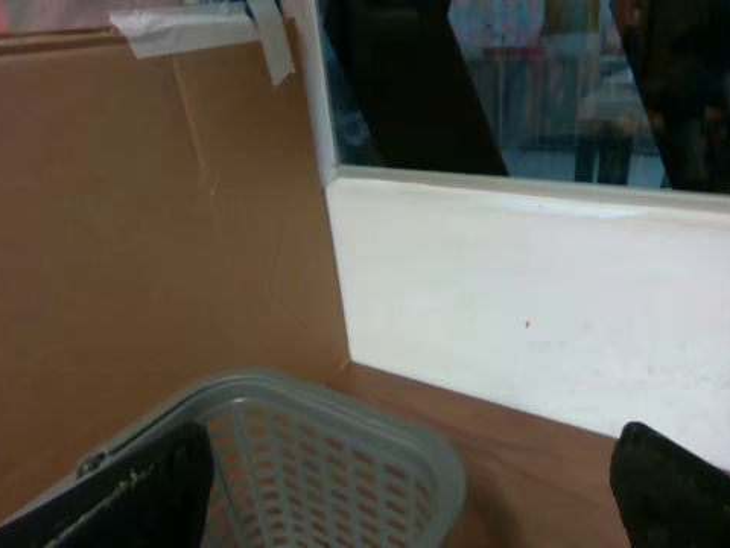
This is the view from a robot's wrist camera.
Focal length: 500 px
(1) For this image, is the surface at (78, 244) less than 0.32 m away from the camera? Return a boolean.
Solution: false
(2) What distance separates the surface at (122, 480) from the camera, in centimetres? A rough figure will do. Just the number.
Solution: 8
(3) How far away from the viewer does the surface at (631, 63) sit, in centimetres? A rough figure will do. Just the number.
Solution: 56
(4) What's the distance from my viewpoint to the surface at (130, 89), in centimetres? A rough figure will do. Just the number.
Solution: 54
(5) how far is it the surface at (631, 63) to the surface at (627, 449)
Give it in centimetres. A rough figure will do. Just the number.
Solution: 61
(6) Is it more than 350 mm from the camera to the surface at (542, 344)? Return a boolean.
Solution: true
